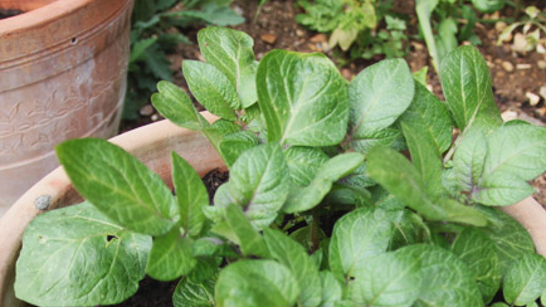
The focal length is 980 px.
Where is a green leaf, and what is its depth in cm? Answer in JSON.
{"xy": [78, 259], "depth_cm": 60.1}
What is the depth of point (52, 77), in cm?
86.4
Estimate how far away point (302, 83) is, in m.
0.626
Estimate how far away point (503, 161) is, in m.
0.620
